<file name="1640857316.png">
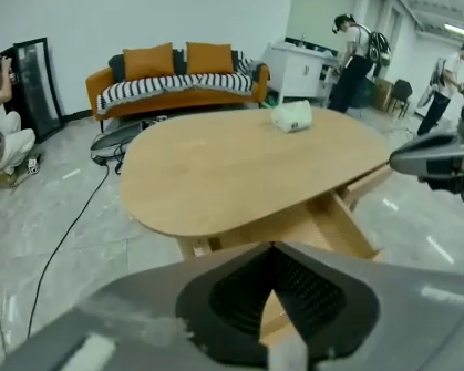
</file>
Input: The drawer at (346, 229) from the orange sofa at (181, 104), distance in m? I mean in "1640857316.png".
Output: 1.56
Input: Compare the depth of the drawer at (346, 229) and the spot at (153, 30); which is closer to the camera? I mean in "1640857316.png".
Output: drawer at (346, 229)
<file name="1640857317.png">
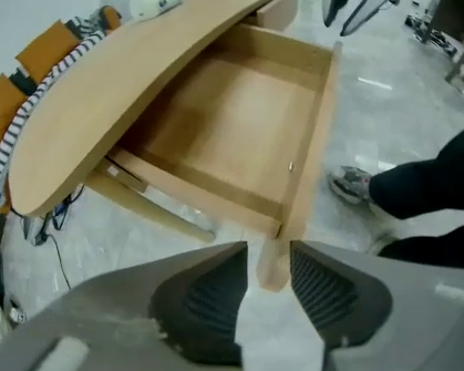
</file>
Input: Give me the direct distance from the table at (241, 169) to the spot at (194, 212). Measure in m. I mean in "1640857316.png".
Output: 0.15
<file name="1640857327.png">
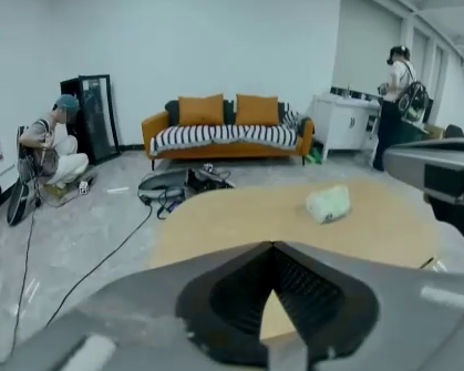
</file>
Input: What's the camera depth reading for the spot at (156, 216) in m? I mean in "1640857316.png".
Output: 0.30
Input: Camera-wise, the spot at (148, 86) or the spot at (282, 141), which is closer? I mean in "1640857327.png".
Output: spot at (282, 141)
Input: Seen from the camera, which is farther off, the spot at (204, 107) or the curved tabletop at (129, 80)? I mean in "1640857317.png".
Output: spot at (204, 107)
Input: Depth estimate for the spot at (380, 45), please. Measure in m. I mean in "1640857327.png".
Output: 1.30
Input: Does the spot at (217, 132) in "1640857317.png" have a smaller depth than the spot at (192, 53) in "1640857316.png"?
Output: yes
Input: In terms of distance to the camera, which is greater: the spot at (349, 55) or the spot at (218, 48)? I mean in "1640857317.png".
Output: spot at (349, 55)
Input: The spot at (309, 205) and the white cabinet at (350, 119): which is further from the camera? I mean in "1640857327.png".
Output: white cabinet at (350, 119)
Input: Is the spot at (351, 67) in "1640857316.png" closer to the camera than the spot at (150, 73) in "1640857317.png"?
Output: no
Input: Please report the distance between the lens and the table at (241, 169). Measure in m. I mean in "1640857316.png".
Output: 0.39
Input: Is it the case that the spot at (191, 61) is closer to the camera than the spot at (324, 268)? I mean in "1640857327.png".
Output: no
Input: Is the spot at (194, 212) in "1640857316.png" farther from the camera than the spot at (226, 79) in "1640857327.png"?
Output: no
